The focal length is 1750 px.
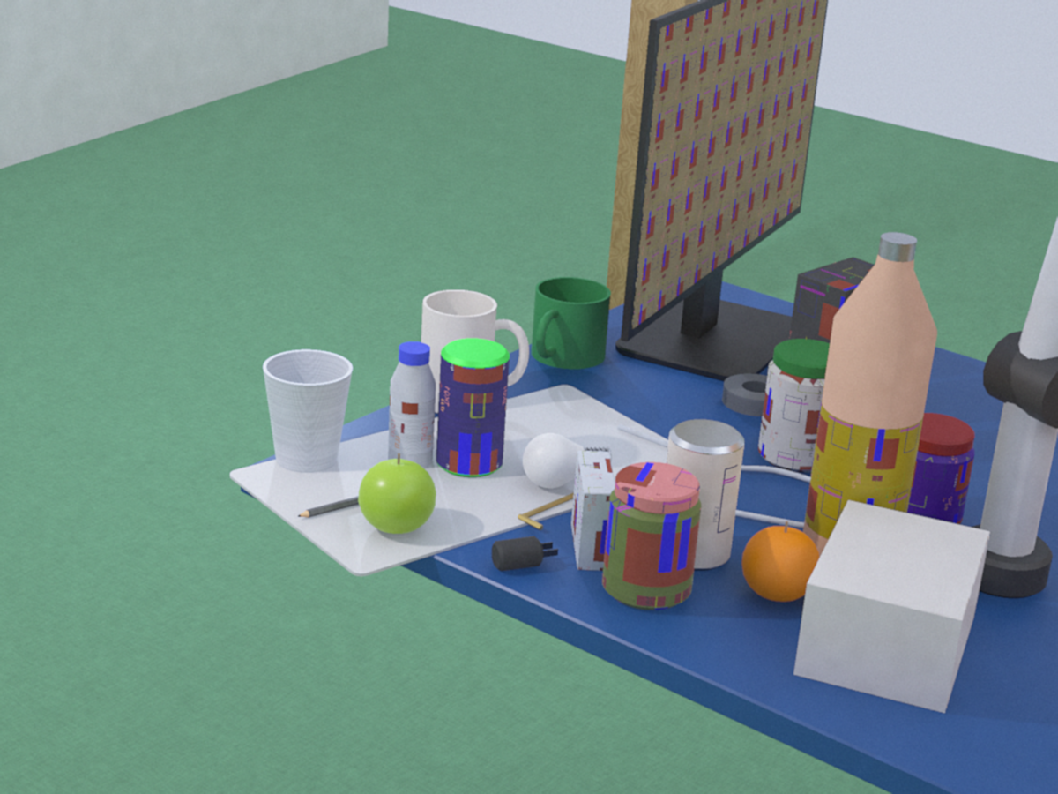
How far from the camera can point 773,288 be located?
463.3 cm

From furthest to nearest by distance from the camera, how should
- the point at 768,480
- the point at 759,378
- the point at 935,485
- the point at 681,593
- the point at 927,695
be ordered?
the point at 759,378 > the point at 768,480 > the point at 935,485 > the point at 681,593 > the point at 927,695

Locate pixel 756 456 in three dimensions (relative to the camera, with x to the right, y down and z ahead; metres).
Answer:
(0.233, 0.061, 1.789)

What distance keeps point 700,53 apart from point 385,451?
0.520 metres

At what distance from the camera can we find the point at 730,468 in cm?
152.6

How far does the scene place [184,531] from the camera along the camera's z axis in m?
3.233

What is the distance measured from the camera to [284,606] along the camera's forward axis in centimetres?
301.5

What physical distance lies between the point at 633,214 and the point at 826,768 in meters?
1.240

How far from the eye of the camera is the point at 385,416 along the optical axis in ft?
5.969

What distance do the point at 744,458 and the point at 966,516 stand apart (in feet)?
0.749

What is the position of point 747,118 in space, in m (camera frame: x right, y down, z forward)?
(0.246, -0.314, 1.980)

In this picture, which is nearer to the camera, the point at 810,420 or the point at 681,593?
the point at 681,593

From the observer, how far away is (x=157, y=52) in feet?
18.559

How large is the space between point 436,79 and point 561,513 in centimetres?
498.2

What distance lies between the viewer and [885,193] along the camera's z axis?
5487 mm

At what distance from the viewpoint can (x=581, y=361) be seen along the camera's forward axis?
196.5cm
